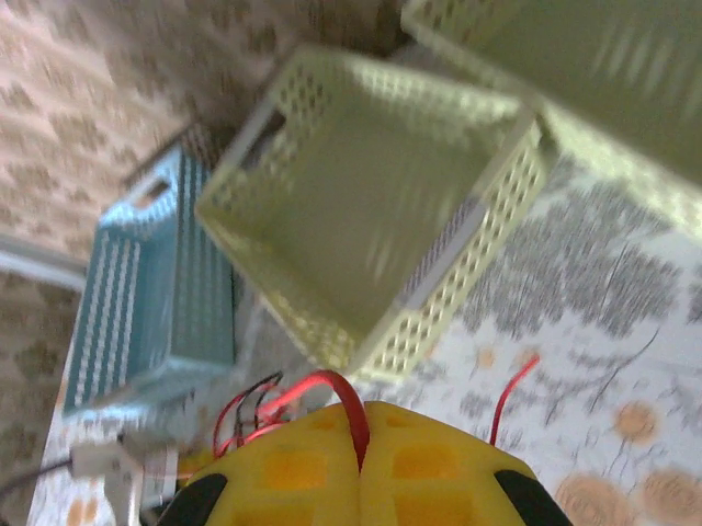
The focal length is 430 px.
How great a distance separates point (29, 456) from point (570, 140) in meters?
0.90

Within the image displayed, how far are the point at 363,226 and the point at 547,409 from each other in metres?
0.22

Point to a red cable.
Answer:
(319,377)

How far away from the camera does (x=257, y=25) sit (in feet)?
1.49

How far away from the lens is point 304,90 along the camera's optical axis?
17.84 inches

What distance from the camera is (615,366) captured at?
251 millimetres

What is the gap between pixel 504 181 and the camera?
27.2 cm

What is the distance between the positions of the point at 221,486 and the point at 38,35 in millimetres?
566

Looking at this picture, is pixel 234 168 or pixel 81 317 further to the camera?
pixel 81 317

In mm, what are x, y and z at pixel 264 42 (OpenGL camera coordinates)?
(-99, 244, -470)

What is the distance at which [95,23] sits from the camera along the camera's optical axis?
1.440ft

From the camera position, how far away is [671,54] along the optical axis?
288mm

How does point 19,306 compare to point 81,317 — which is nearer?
point 81,317

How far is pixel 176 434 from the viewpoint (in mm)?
478

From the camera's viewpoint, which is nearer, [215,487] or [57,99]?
[215,487]

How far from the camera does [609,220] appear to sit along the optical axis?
28.0cm

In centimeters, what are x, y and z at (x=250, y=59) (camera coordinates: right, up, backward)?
(-11.9, 23.3, -48.8)

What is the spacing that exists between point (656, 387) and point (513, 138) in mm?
163
